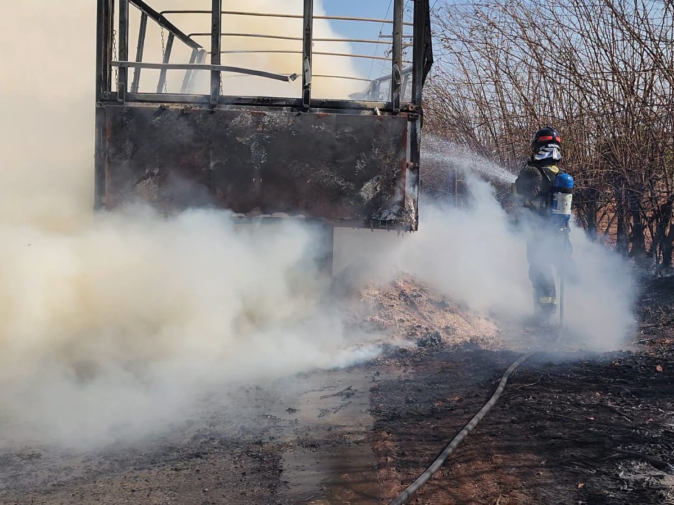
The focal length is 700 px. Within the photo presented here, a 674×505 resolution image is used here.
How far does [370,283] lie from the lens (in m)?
7.02

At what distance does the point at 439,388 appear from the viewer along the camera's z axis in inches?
189

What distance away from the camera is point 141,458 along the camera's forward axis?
11.6 ft

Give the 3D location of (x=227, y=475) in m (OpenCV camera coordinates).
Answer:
(-0.52, 1.06, 3.36)

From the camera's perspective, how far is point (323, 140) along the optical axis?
5.60 metres

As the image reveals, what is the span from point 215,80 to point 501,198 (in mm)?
6794

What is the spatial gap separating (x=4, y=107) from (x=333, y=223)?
6.15 metres

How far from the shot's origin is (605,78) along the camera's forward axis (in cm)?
782

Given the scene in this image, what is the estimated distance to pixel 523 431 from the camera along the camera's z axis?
12.5 feet

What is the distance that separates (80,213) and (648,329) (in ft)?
17.6

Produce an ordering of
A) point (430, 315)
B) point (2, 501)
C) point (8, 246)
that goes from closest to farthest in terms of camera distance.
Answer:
point (2, 501) < point (8, 246) < point (430, 315)

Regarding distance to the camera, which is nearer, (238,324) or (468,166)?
(238,324)

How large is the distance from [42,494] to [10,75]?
893 cm

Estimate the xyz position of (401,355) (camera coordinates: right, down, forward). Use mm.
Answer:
(537, 857, 5787)

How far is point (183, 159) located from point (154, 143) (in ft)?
0.82

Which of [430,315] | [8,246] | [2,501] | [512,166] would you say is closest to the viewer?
[2,501]

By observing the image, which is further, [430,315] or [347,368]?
[430,315]

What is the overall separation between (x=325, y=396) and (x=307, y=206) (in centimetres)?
169

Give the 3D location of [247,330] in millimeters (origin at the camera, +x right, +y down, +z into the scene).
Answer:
(-737, 643, 5803)

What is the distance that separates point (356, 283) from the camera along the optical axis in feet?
22.5

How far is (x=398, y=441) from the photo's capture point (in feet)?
12.4

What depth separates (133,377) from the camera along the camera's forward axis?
190 inches

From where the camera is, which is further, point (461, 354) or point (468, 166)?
point (468, 166)
